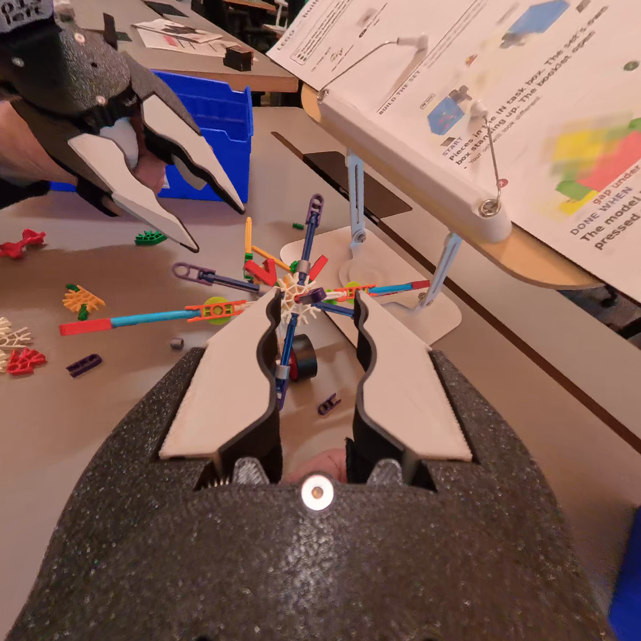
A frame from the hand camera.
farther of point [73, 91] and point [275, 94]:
point [275, 94]
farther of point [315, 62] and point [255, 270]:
point [315, 62]
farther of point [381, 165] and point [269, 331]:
point [381, 165]
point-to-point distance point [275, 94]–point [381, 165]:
75 centimetres
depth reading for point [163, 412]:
7 centimetres
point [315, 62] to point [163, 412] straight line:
37 centimetres
